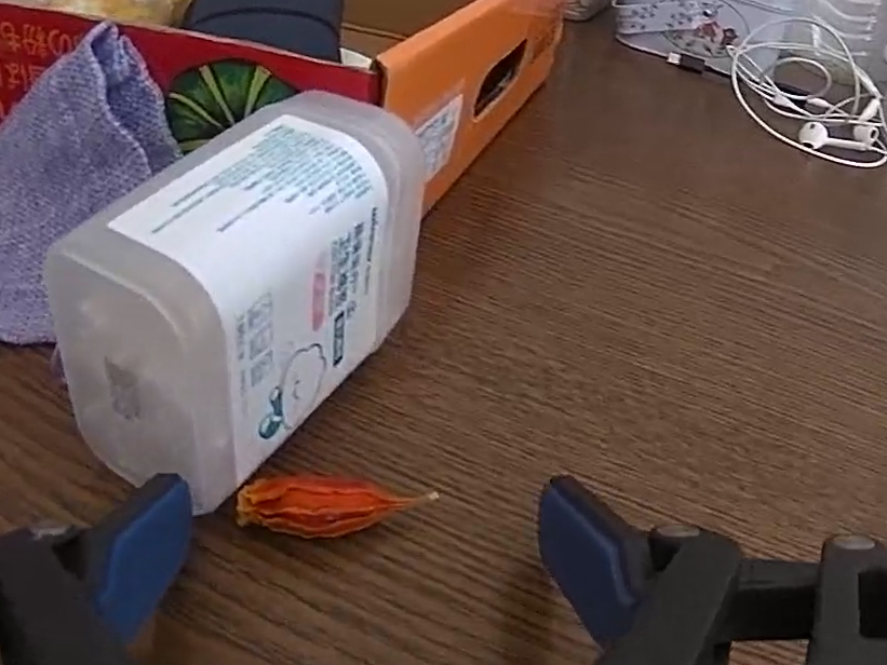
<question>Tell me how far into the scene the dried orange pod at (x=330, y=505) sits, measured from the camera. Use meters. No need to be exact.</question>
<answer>0.16 m</answer>
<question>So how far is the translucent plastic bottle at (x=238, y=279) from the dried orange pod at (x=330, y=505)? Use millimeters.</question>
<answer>55 mm</answer>
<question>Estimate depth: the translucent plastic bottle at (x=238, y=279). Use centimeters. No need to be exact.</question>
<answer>14 cm</answer>
